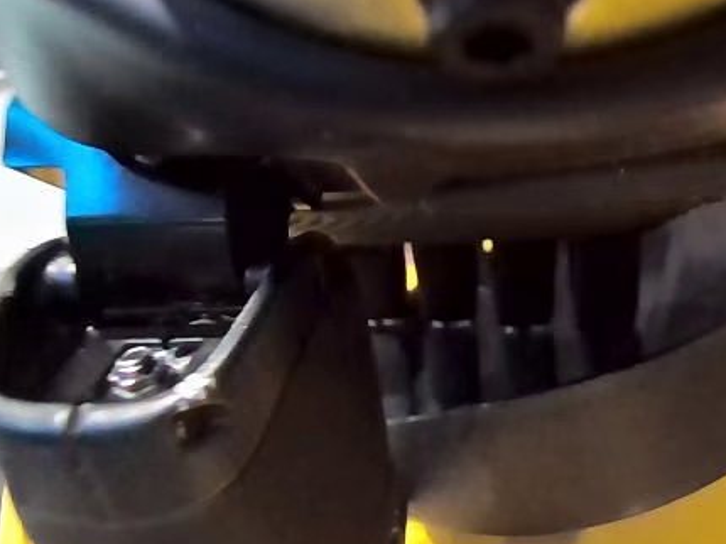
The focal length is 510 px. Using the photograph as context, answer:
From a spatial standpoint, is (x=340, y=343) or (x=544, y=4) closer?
(x=544, y=4)

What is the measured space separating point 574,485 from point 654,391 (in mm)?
24

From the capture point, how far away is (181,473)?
4.8 centimetres

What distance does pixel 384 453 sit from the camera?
7.3cm

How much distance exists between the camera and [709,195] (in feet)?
0.203

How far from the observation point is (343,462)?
0.064 meters

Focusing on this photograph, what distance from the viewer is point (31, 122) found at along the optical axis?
7.4 centimetres

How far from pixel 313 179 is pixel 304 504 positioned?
39 millimetres

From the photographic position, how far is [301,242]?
0.067 m

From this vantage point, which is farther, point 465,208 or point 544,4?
point 465,208

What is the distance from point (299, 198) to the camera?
7.0 centimetres

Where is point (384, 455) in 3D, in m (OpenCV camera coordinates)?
(0.003, 0.027, 0.073)

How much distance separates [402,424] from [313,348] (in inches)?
1.56

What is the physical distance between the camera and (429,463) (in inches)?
3.71

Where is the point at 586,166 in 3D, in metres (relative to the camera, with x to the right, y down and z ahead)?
(0.026, -0.013, 0.058)

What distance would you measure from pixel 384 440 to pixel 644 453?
0.178ft

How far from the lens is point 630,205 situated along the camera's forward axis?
0.063 m

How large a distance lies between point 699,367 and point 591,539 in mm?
66

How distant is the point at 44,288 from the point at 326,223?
34mm

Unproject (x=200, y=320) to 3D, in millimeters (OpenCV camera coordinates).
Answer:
(-18, 6, 61)
